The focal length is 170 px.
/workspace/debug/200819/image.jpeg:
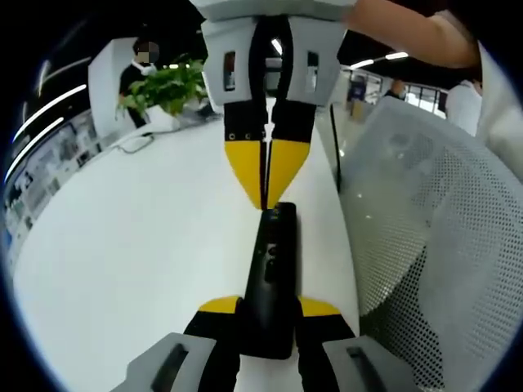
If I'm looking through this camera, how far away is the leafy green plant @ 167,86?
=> Approximately 40.9 centimetres.
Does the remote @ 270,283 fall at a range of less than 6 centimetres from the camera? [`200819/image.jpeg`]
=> No.
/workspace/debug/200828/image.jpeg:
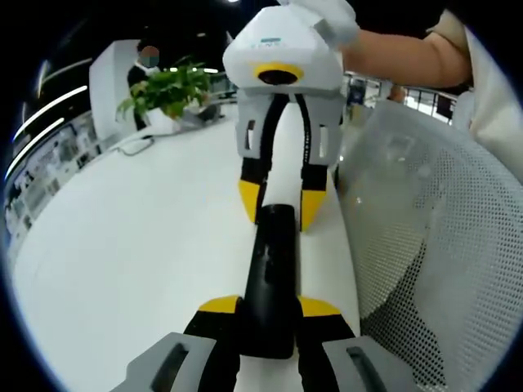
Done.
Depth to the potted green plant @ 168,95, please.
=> Approximately 43.9 centimetres.
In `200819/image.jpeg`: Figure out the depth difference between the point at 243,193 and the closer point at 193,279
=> Approximately 9.5 centimetres.
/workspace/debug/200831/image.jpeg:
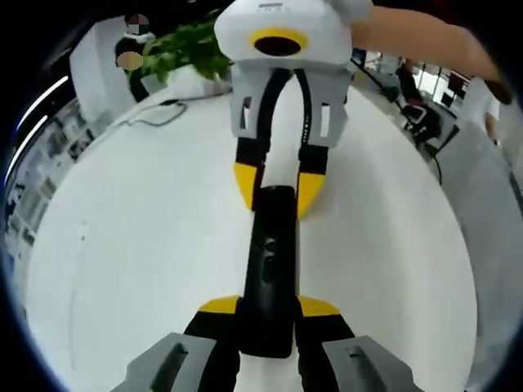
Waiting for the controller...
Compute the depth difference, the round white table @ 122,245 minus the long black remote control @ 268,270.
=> Approximately 3.5 centimetres.
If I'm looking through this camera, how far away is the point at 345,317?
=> Approximately 11.2 centimetres.
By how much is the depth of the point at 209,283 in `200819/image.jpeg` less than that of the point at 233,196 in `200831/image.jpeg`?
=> 5.0 centimetres.
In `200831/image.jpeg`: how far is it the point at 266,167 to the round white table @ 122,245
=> Approximately 20.8 centimetres.
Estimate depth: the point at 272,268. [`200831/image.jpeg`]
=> Approximately 11.5 centimetres.
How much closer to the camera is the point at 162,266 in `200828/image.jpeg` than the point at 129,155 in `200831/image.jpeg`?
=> 12.6 centimetres.
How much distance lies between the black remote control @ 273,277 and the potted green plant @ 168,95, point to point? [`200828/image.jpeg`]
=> Approximately 67.2 centimetres.
